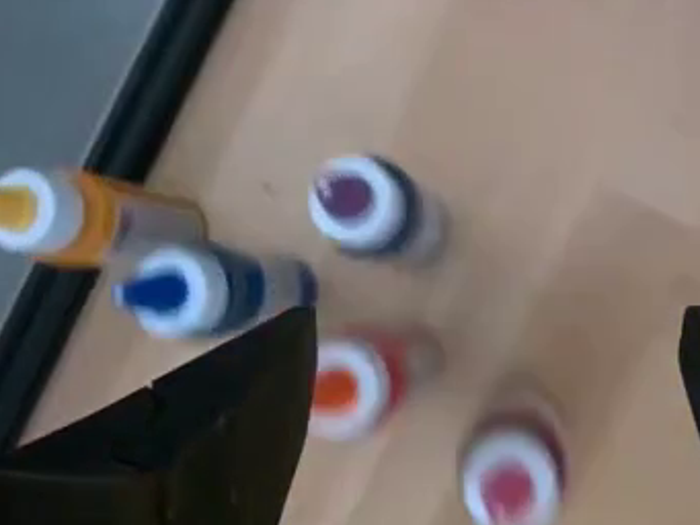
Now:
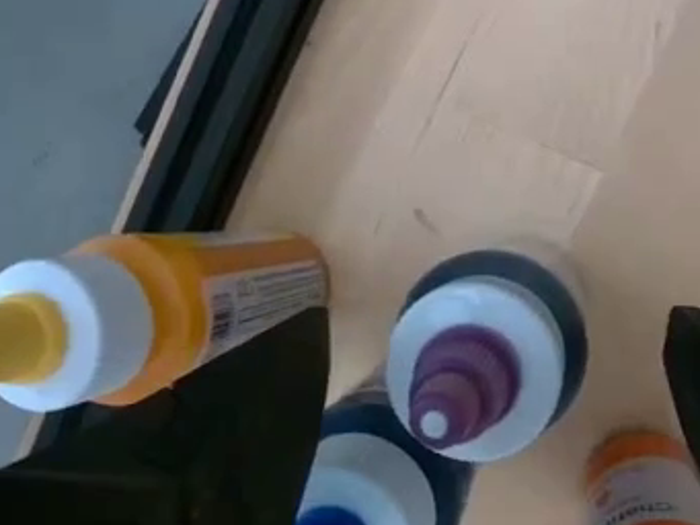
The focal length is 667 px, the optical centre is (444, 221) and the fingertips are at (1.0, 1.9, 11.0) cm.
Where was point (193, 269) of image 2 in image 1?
[112, 193]
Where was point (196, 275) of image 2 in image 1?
[112, 195]
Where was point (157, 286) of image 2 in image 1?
[90, 197]
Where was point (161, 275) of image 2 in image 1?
[93, 193]
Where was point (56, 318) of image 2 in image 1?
[33, 201]
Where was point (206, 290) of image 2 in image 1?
[118, 204]
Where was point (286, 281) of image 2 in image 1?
[172, 215]
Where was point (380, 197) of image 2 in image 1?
[242, 174]
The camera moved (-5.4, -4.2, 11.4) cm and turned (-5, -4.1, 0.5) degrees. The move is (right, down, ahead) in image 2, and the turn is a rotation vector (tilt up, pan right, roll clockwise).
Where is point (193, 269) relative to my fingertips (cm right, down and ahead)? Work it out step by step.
Match in image 1: (112, 193)
Lens distortion: small
Corrected for the turn = (112, 193) rotated by (5, 4.1, -0.5) degrees = (167, 139)
Parallax in y = 139 - 269 = -130 px
Pixels from centre = 139 - 221 = -82 px
Depth = (focal length * move down - pixels from centre * move ahead) / parallax = (667 * (-4.2) - (-82) * 11.4) / (-130) = (-2801.4 - (-934.8)) / (-130) = -1866.6 / (-130) = 14.4 cm
Right of the camera = (x - centre x) * depth / focal length = (193 - 444) * 14.4 / 667 = -5.4 cm
Down from the camera = (y - centre y) * depth / focal length = (269 - 221) * 14.4 / 667 = 1.0 cm
Offset = (right, down, depth) - fingertips = (-5.4, 1.0, 14.4) - (1.0, 1.9, 11.0) = (-6.4, -0.9, 3.4) cm
Between the fingers? no
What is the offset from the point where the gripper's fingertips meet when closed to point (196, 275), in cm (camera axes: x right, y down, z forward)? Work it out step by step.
Match in image 1: (112, 195)
Lens distortion: small
Corrected for the turn = (112, 195) rotated by (5, 4.1, -0.5) degrees = (167, 141)
Parallax in y = 141 - 275 = -134 px
Pixels from centre = 141 - 221 = -80 px
Depth = (focal length * move down - pixels from centre * move ahead) / parallax = (667 * (-4.2) - (-80) * 11.4) / (-134) = (-2801.4 - (-912)) / (-134) = -1889.4 / (-134) = 14.1 cm
Right of the camera = (x - centre x) * depth / focal length = (196 - 444) * 14.1 / 667 = -5.2 cm
Down from the camera = (y - centre y) * depth / focal length = (275 - 221) * 14.1 / 667 = 1.1 cm
Offset = (right, down, depth) - fingertips = (-5.2, 1.1, 14.1) - (1.0, 1.9, 11.0) = (-6.2, -0.8, 3.1) cm
Between the fingers? no
